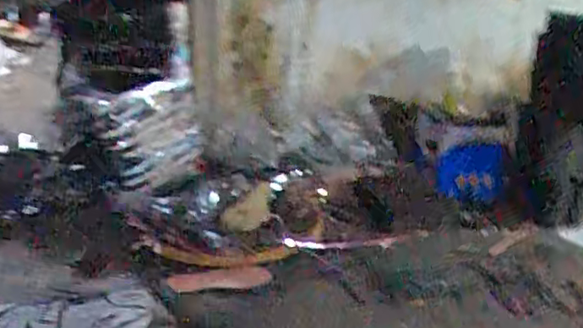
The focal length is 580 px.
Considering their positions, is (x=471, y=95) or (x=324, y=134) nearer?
(x=324, y=134)

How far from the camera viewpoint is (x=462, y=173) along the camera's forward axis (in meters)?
1.558

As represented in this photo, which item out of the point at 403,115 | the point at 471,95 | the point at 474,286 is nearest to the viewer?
the point at 474,286

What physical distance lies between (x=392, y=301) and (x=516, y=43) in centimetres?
154.8

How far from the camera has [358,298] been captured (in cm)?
139.4

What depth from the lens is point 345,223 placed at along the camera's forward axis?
1677mm

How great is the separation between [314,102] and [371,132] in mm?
233

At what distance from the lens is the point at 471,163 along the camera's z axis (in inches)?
60.75

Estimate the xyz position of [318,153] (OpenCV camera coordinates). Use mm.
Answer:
(80, -32, 1739)

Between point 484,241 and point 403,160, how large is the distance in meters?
0.323

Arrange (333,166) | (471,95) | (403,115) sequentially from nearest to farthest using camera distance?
(403,115), (333,166), (471,95)

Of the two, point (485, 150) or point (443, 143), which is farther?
point (443, 143)

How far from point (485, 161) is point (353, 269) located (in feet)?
1.513

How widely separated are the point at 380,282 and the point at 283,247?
263 mm

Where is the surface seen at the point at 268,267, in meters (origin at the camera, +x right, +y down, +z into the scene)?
(-0.055, 0.244, 1.358)

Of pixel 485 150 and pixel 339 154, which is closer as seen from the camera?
pixel 485 150

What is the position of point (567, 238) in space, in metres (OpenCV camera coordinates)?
(0.758, 0.206, 1.585)

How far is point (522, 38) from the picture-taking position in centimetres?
244.4

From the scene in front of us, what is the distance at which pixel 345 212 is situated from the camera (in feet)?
5.447

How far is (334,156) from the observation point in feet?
5.820

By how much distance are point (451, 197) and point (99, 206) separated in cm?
126.9

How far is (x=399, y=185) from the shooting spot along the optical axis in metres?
1.619

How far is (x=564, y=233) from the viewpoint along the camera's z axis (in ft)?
5.217
